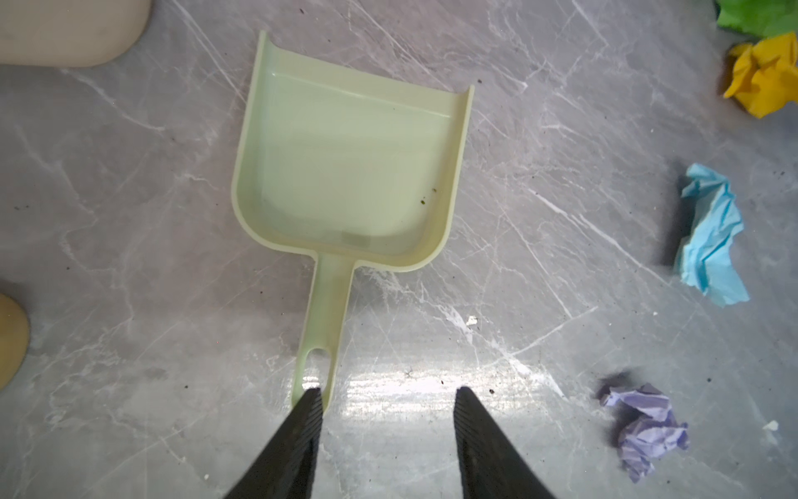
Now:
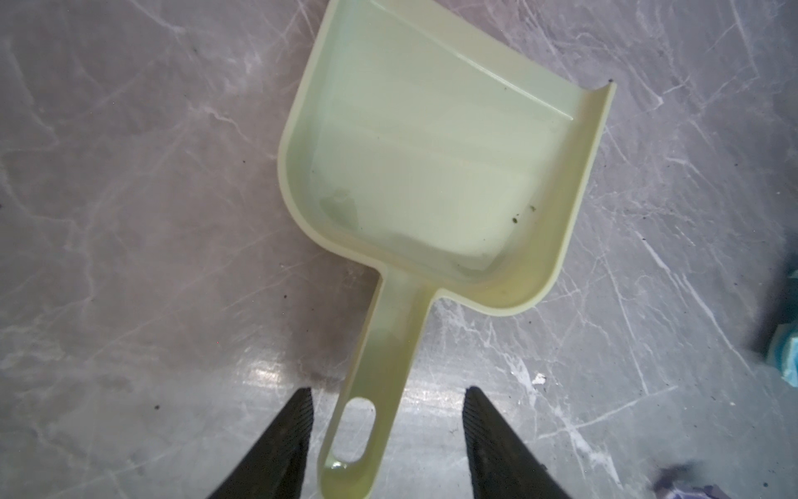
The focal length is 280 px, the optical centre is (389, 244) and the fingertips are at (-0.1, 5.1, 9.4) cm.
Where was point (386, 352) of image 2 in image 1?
[325, 312]
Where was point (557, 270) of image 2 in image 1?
[454, 227]
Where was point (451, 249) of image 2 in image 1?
[377, 233]
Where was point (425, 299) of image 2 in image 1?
[349, 270]
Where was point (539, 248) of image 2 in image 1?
[438, 214]
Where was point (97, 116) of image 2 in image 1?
[118, 196]
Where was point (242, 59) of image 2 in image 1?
[204, 136]
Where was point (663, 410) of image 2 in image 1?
[589, 329]
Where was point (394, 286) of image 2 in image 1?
[325, 265]
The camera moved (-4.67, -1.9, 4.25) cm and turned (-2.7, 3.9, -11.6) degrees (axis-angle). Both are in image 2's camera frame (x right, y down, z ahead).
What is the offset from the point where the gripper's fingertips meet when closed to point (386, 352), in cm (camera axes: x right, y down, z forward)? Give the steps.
Same point in image 1: (325, 312)
Lens distortion: small
With the camera's turn undone = (325, 312) rotated by (2.7, -3.9, 11.6) degrees = (294, 283)
Parallax in x = 294 - 386 = -92 px
Pixels from centre = 294 - 389 = -95 px
Depth = (focal length * move right - pixels from centre * move ahead) / parallax = (280 * (-4.67) - (-95) * 4.25) / (-92) = (-1307.6 - (-403.75)) / (-92) = -903.85 / (-92) = 9.8 cm
Right of the camera ~ -0.1 cm
Down from the camera ~ 3.6 cm
Offset = (right, down, depth) - fingertips = (-0.1, 3.6, 9.8) - (-0.1, 5.1, 9.4) = (0.0, -1.5, 0.4) cm
If I closed now, would that point be between the fingertips? maybe
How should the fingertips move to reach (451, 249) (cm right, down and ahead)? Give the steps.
Same point in image 1: (377, 233)
Lens distortion: small
With the camera's turn undone = (377, 233) rotated by (2.7, -3.9, 11.6) degrees = (362, 216)
Parallax in x = 362 - 451 = -89 px
Pixels from centre = 362 - 389 = -27 px
Depth = (focal length * move right - pixels from centre * move ahead) / parallax = (280 * (-4.67) - (-27) * 4.25) / (-89) = (-1307.6 - (-114.75)) / (-89) = -1192.85 / (-89) = 13.4 cm
Right of the camera = (x - centre x) * depth / focal length = (451 - 389) * 13.4 / 280 = 3.0 cm
Down from the camera = (y - centre y) * depth / focal length = (249 - 244) * 13.4 / 280 = 0.2 cm
Offset = (right, down, depth) - fingertips = (3.0, 0.2, 13.4) - (-0.1, 5.1, 9.4) = (3.1, -4.9, 4.0) cm
If I closed now, would that point be between the fingertips? no
